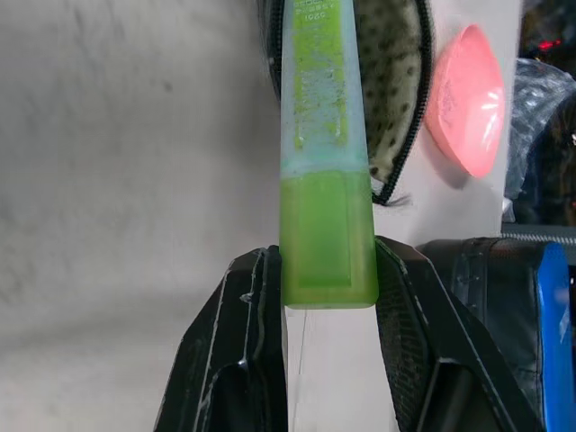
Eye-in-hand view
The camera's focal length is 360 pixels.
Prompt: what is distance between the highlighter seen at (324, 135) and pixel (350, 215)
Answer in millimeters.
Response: My estimate is 24 millimeters.

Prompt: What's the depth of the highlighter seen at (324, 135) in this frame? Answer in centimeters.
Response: Its depth is about 9.9 centimeters.

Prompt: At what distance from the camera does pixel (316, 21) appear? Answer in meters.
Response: I'd estimate 0.111 meters.

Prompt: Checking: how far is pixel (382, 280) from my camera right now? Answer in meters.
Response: It's about 0.085 meters away.

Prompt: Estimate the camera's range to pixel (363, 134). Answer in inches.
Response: Close to 4.0 inches.

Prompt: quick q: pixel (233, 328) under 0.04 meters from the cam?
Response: nope

